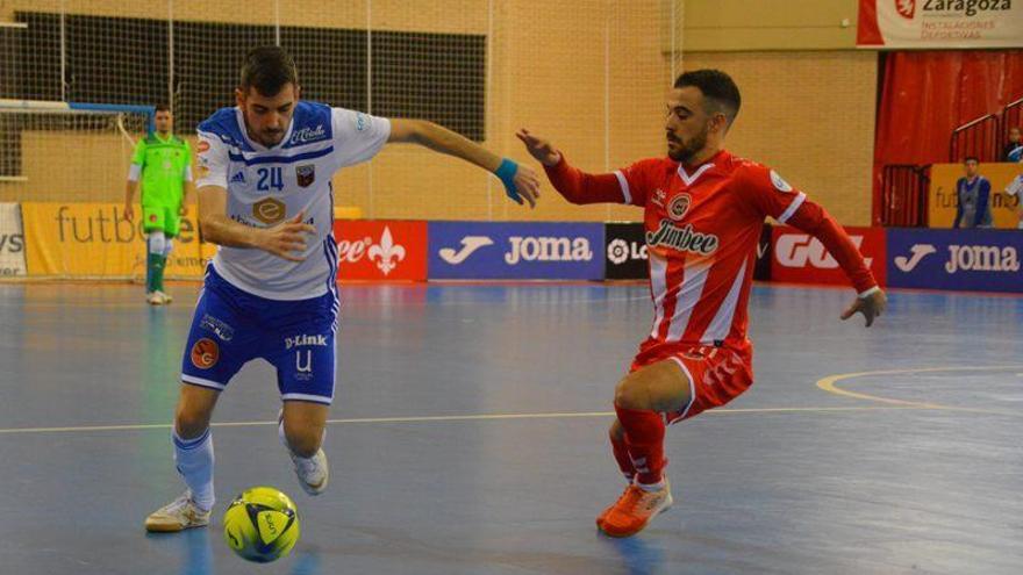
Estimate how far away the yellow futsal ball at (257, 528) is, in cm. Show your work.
Endpoints: (223, 524), (300, 524)
True size ≈ 28.7 cm
Size in the image = 300 - 223 = 77 px
Focal length ≈ 1590 px
Depth = focal length · true size / size in the image = 1590 · 28.7 / 77 = 592.6 cm
